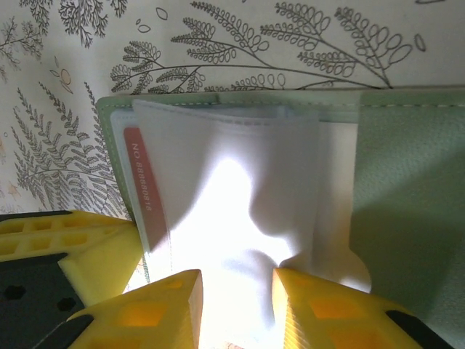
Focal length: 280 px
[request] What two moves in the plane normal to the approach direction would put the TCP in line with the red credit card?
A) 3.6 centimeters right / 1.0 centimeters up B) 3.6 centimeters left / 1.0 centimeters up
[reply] B
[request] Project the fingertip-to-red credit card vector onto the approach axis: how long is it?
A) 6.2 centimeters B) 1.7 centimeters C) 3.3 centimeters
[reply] C
